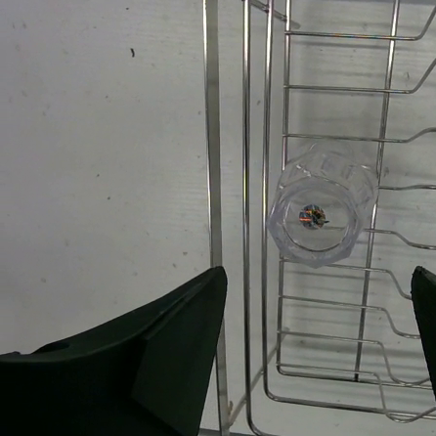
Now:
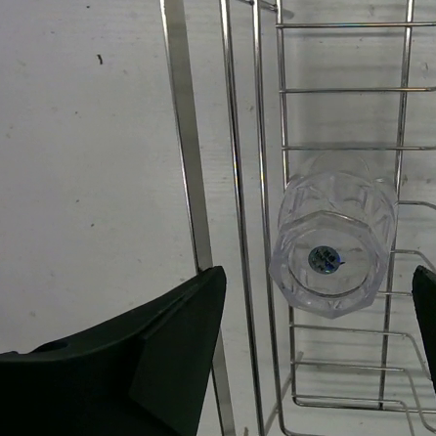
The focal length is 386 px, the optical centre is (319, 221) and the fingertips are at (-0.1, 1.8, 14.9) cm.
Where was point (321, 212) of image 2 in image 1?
[313, 177]
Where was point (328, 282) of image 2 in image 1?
[315, 239]
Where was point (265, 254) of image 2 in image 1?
[263, 231]
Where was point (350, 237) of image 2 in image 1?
[335, 199]
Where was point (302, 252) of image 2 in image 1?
[295, 211]
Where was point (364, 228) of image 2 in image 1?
[347, 193]
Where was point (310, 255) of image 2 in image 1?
[301, 212]
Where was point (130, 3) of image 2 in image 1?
[164, 7]
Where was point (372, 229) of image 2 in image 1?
[354, 194]
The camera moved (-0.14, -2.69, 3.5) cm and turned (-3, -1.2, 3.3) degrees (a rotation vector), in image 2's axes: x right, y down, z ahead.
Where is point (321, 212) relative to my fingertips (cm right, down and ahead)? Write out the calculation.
Match in image 1: (313, 177)
Lens distortion: small
With the camera's turn undone = (313, 177) rotated by (3, 1.2, -3.3) degrees = (318, 157)
Parallax in y = 157 - 212 = -55 px
Pixels from centre = 157 - 221 = -64 px
Depth = (focal length * move down - pixels from centre * move ahead) / parallax = (386 * (-2.69) - (-64) * 3.5) / (-55) = (-1038.34 - (-224)) / (-55) = -814.34 / (-55) = 14.8 cm
Right of the camera = (x - centre x) * depth / focal length = (321 - 319) * 14.8 / 386 = 0.1 cm
Down from the camera = (y - centre y) * depth / focal length = (212 - 221) * 14.8 / 386 = -0.3 cm
Offset = (right, down, depth) - fingertips = (0.1, -0.3, 14.8) - (-0.1, 1.8, 14.9) = (0.2, -2.1, -0.1) cm
Is that point where the fingertips would close? no
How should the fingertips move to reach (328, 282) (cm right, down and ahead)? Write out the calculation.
Match in image 1: (315, 239)
Lens distortion: small
With the camera's turn undone = (315, 239) rotated by (3, 1.2, -3.3) degrees = (324, 219)
Parallax in y = 219 - 282 = -63 px
Pixels from centre = 219 - 221 = -2 px
Depth = (focal length * move down - pixels from centre * move ahead) / parallax = (386 * (-2.69) - (-2) * 3.5) / (-63) = (-1038.34 - (-7)) / (-63) = -1031.34 / (-63) = 16.4 cm
Right of the camera = (x - centre x) * depth / focal length = (328 - 319) * 16.4 / 386 = 0.4 cm
Down from the camera = (y - centre y) * depth / focal length = (282 - 221) * 16.4 / 386 = 2.6 cm
Offset = (right, down, depth) - fingertips = (0.4, 2.6, 16.4) - (-0.1, 1.8, 14.9) = (0.5, 0.8, 1.5) cm
Is that point where the fingertips would close? maybe
